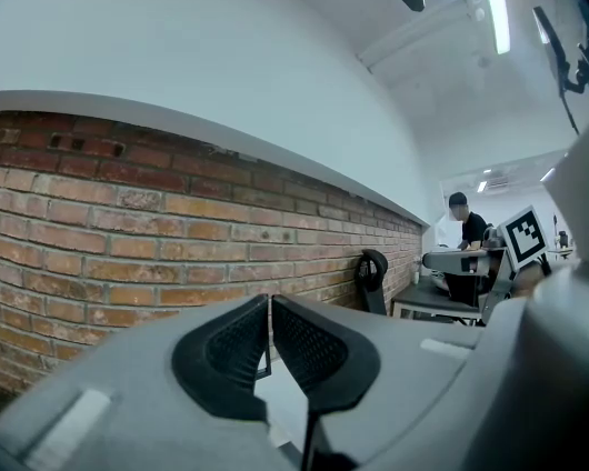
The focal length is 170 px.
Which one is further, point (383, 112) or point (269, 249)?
point (383, 112)

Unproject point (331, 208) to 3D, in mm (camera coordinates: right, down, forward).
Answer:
(173, -123, 765)

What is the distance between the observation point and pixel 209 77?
26.0cm

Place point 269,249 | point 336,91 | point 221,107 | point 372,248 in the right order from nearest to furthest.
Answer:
1. point 221,107
2. point 269,249
3. point 336,91
4. point 372,248

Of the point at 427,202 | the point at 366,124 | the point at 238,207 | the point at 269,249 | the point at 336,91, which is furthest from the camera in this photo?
the point at 427,202

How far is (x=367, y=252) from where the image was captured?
0.747 m

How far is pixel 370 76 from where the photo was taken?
1.134 m

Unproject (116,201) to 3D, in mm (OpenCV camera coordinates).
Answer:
(-412, -67, 257)

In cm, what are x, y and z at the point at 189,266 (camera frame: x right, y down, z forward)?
(-26.5, 8.5, 37.8)

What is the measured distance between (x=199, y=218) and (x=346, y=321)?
1.406ft

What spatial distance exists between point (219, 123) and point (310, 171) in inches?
13.80

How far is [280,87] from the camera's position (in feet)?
1.319

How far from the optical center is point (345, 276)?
32.13 inches

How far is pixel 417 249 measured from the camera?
6.417 feet

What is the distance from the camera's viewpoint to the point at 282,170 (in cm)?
58.1

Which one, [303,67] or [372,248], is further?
[372,248]

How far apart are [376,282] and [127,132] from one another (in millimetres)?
982

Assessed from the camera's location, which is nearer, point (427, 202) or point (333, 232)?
point (333, 232)

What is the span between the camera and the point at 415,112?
192.8cm

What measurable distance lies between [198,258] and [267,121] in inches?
15.92

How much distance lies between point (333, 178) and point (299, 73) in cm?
43.3

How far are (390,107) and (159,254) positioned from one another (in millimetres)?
2167

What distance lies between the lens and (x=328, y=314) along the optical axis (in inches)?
3.37
